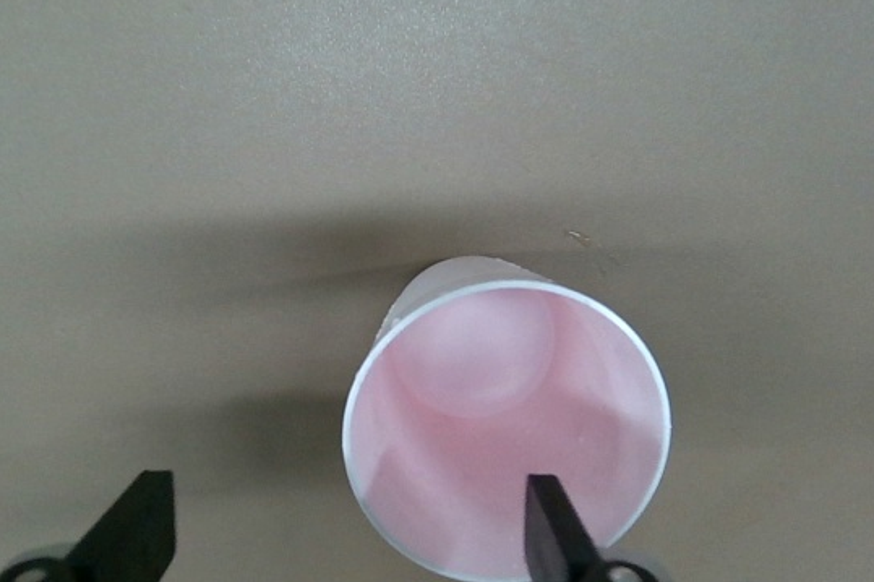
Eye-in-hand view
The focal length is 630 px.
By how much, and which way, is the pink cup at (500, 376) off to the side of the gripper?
49 millimeters to the right
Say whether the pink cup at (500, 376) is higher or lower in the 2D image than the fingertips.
higher
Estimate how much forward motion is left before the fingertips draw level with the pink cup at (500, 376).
60 millimeters
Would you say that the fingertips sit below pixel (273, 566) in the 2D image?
no
